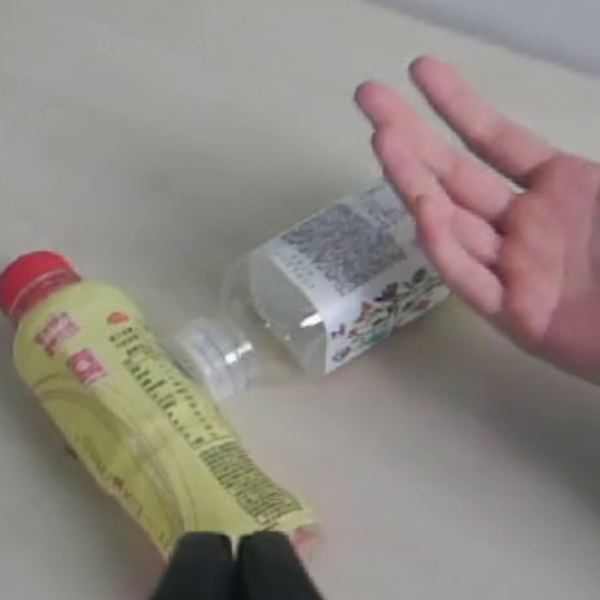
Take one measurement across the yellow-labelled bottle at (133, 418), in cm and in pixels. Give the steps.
Real size ≈ 5.8 cm
Endpoints: (82, 462), (185, 375)
Apparent size = √((185 - 82)² + (462 - 375)²) = 135 px
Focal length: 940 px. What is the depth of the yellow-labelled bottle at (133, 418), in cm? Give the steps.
Depth = focal length · real size / apparent size = 940 · 5.8 / 135 = 40.4 cm
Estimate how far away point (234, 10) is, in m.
0.65
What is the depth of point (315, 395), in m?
0.47
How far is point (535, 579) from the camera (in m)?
0.41
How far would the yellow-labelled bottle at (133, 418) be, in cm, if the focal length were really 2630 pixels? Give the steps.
Depth = focal length · real size / apparent size = 2630 · 5.8 / 135 = 113.0 cm
